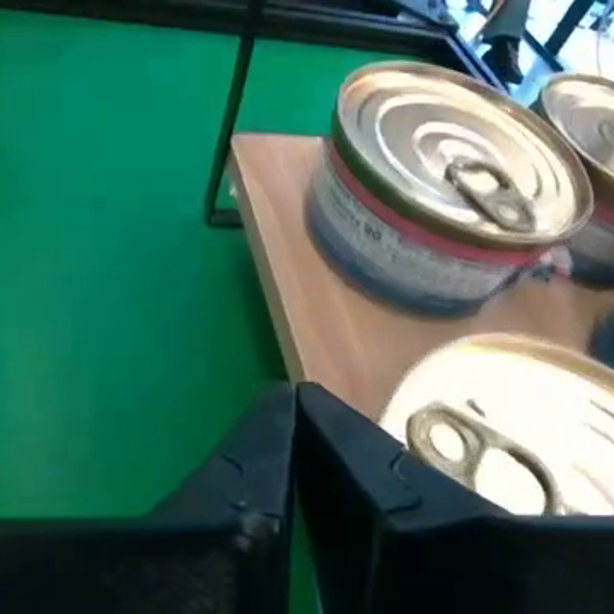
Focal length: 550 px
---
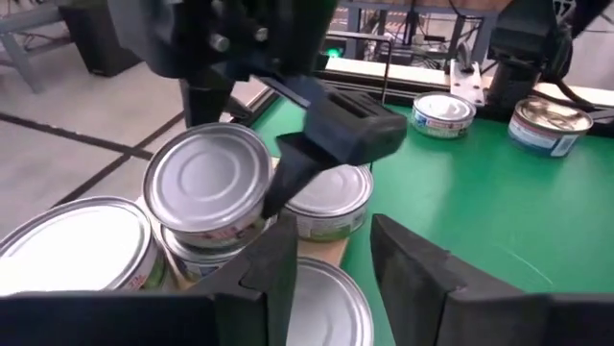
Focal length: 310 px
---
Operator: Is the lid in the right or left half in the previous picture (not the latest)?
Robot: right
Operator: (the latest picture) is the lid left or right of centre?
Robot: left
